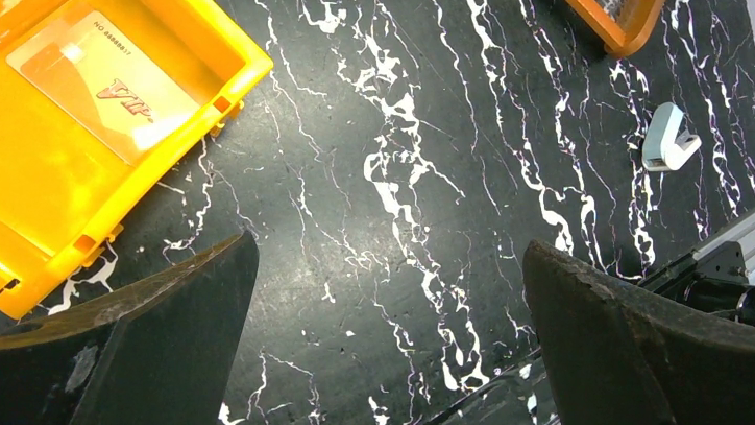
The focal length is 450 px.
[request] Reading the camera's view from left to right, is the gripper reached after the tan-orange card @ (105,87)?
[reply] yes
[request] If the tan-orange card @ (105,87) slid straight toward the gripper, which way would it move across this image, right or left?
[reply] right
